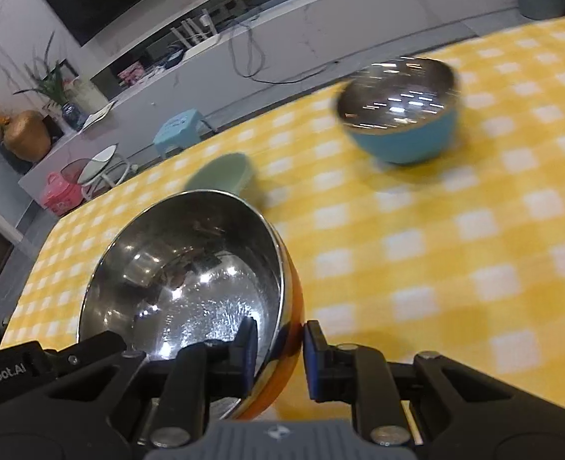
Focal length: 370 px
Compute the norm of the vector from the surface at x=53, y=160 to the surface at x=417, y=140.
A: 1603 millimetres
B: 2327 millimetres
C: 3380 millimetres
B
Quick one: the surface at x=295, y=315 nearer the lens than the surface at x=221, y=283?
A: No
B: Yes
B
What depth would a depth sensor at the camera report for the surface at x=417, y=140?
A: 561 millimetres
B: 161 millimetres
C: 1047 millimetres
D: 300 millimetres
D
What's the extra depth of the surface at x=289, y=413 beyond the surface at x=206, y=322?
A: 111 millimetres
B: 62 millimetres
B
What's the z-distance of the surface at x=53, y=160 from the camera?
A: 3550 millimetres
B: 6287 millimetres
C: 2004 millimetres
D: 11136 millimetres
C
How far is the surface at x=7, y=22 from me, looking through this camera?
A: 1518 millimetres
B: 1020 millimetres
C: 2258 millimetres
A
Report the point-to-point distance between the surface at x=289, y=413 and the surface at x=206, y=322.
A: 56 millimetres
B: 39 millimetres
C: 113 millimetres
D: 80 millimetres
C
